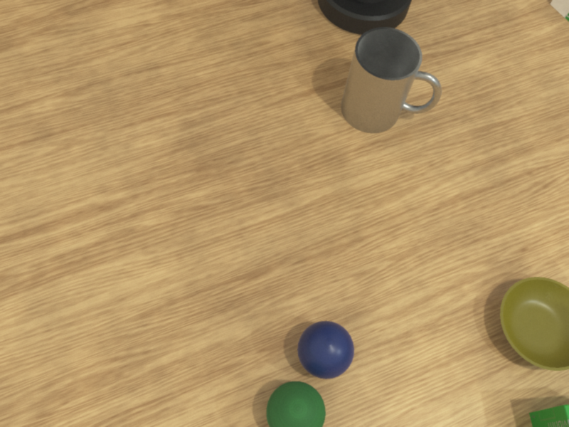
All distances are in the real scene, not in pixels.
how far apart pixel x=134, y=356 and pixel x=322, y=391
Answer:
7.7 inches
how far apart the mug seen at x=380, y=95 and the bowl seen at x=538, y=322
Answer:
12.0 inches
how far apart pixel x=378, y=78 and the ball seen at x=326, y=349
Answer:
11.7 inches
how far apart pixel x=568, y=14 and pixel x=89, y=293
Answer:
29.5 inches
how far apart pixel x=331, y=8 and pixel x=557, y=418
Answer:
22.0 inches
